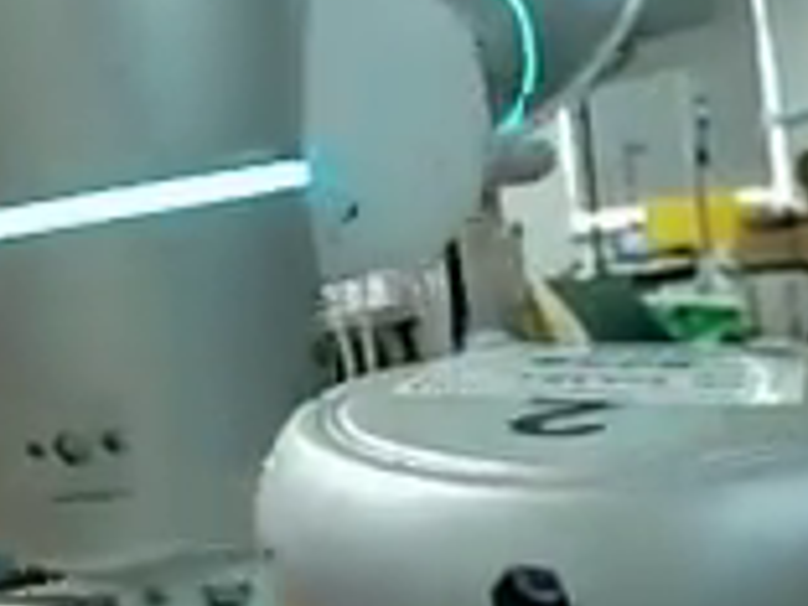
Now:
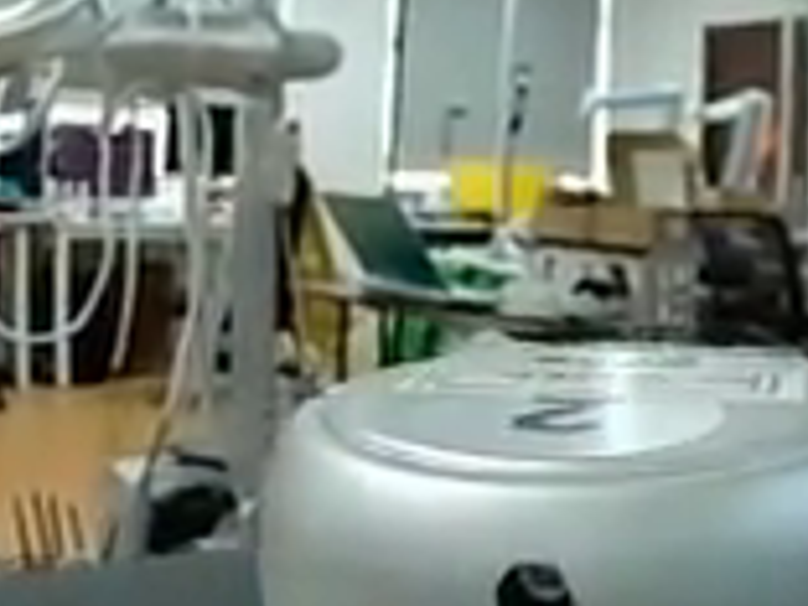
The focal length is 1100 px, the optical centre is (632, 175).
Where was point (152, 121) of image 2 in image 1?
hidden
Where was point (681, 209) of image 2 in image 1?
out of view
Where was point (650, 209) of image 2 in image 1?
out of view
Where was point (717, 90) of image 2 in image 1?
out of view
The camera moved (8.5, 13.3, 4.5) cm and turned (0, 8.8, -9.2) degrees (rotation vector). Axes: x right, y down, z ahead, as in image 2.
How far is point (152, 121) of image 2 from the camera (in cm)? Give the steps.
Match in image 1: hidden, so can't triangulate
Depth by eye ≈ 483.5 cm
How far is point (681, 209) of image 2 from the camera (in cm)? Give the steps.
Match in image 1: out of view, so can't triangulate
Depth by eye ≈ 413.0 cm
